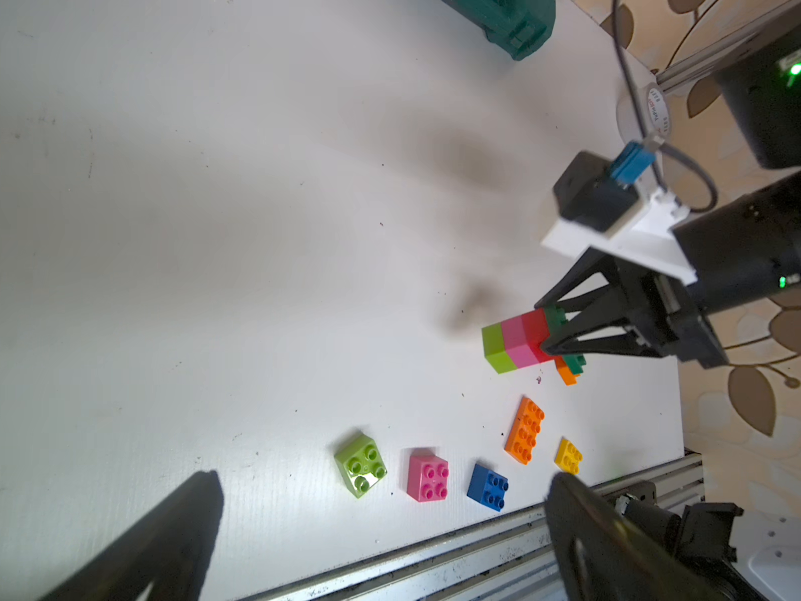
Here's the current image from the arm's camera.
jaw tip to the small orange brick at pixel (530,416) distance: 35 centimeters
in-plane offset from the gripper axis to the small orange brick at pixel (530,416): right 17 centimeters / down 20 centimeters
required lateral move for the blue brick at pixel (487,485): right
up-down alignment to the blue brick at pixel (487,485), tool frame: down 22 centimeters
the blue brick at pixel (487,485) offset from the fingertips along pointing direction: 16 centimeters
